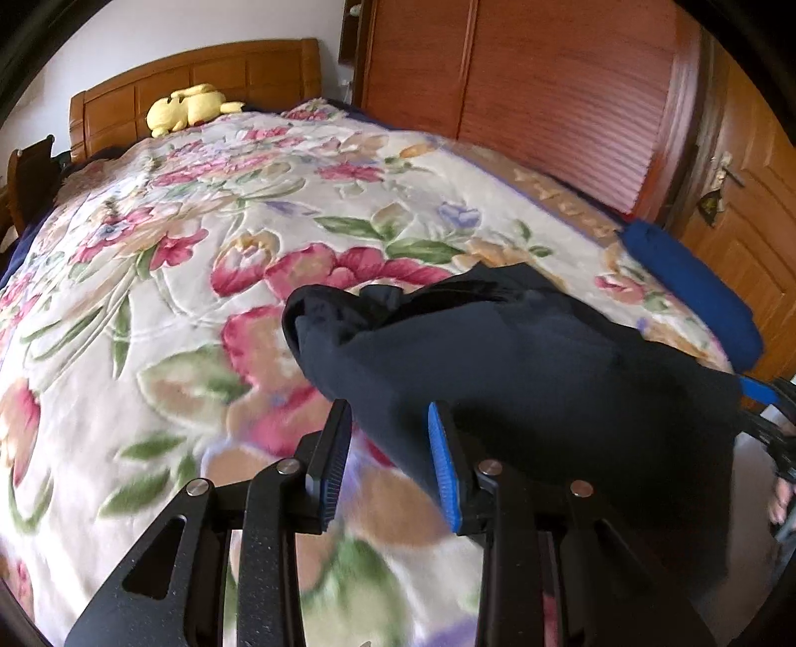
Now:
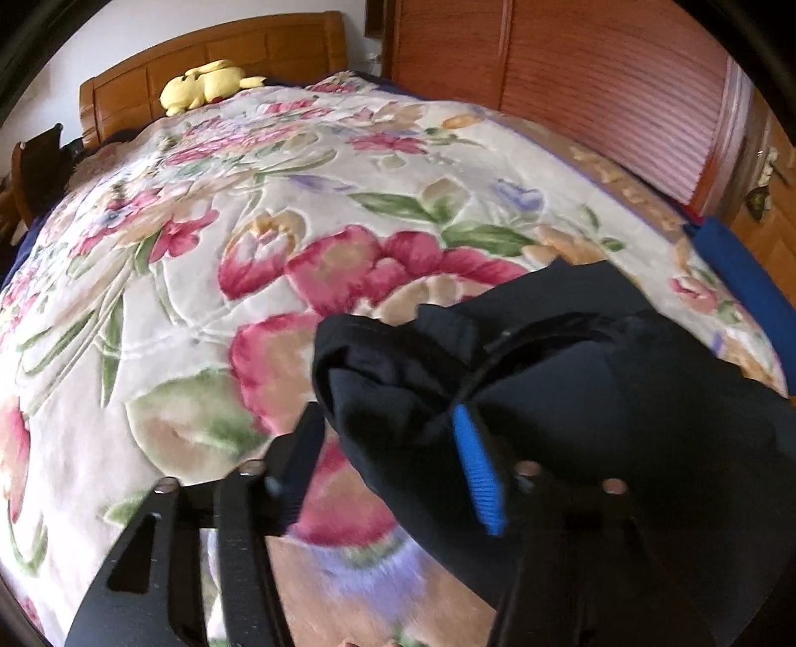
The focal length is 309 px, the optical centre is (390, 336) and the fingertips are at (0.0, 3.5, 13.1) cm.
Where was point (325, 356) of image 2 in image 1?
[290, 307]
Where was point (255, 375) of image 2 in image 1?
[242, 347]
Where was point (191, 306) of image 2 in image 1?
[190, 302]
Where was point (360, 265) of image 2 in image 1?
[321, 272]
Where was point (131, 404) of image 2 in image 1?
[141, 373]
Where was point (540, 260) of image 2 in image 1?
[465, 266]
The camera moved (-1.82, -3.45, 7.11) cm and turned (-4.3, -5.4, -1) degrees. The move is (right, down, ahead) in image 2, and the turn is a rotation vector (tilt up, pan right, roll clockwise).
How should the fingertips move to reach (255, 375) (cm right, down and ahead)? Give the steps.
Same point in image 1: (242, 347)
Lens distortion: small
Without the rotation = (242, 347) rotated by (4.3, 5.4, 1) degrees = (276, 322)
Parallax in y = 322 - 375 = -53 px
Pixels from centre = 322 - 336 = -14 px
Depth = (focal length * move down - pixels from centre * move ahead) / parallax = (309 * (-3.45) - (-14) * 7.11) / (-53) = (-1066.05 - (-99.54)) / (-53) = -966.51 / (-53) = 18.2 cm
Right of the camera ~ -8.6 cm
Down from the camera ~ 2.5 cm
Offset = (right, down, depth) - fingertips = (-8.6, 2.5, 18.2) - (0.0, 3.5, 13.1) = (-8.6, -1.0, 5.1) cm
Between the fingers? no
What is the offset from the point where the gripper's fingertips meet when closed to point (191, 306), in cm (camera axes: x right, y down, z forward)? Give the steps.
Same point in image 1: (190, 302)
Lens distortion: too large to triangulate
Depth by eye ~ 21.1 cm
Right of the camera ~ -16.1 cm
Down from the camera ~ -2.4 cm
Offset = (right, down, depth) - fingertips = (-16.1, -2.4, 21.1) - (0.0, 3.5, 13.1) = (-16.1, -5.9, 8.0) cm
Between the fingers? no
